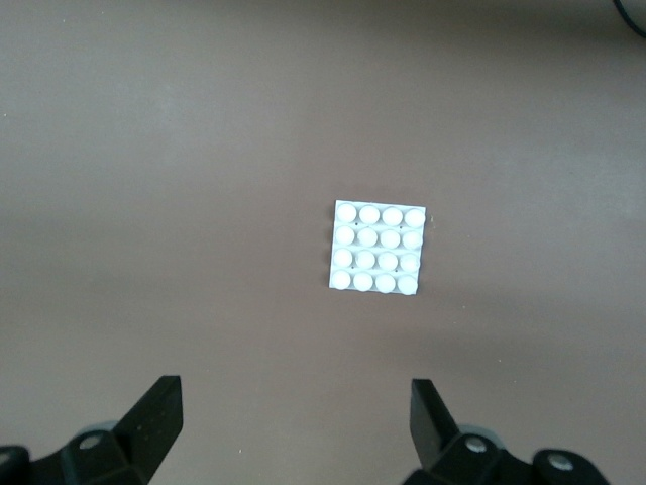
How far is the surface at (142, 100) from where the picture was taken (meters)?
0.549
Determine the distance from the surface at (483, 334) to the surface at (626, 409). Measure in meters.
0.249
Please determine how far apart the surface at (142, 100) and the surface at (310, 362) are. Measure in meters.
0.452
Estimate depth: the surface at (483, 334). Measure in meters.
0.579
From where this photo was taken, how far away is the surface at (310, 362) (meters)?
0.594
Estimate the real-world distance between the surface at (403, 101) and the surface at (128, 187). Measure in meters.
0.412
